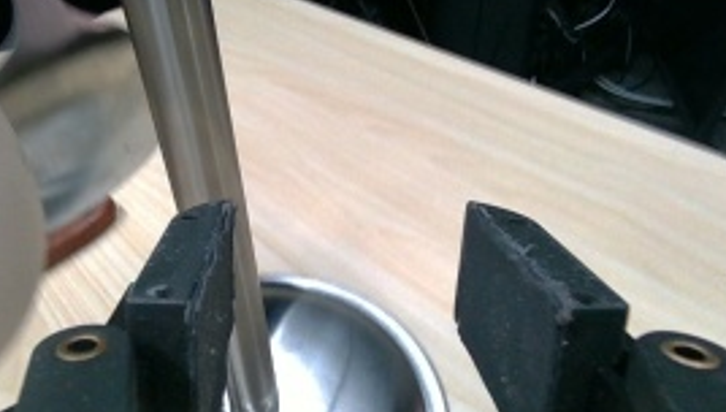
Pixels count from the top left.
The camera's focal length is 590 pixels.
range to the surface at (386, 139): 0.376 m
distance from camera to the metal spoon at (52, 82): 0.150 m
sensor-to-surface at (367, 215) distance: 0.322 m
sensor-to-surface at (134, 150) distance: 0.194 m
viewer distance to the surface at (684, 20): 1.441 m
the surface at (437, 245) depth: 0.306 m
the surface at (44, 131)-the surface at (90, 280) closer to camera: the surface at (44, 131)
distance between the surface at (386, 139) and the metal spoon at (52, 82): 0.246 m
